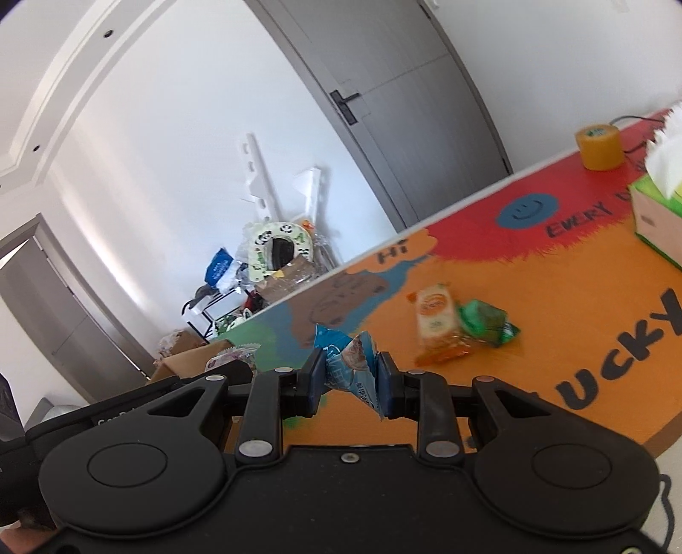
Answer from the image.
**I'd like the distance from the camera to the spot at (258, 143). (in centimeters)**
About 170 cm.

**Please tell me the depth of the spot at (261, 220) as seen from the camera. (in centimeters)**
About 174 cm.

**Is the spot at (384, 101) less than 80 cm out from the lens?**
No.

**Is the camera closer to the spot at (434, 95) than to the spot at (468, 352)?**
No.

